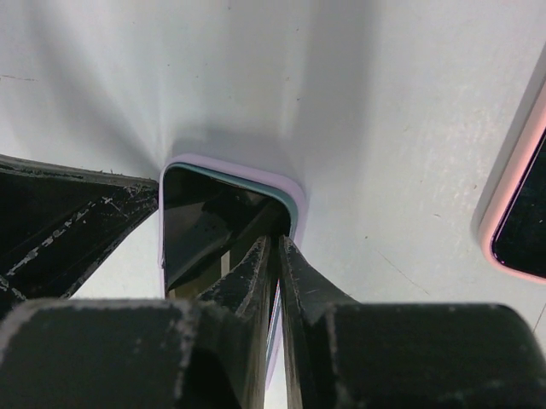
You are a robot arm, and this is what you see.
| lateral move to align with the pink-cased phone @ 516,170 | 3.5 inches right |
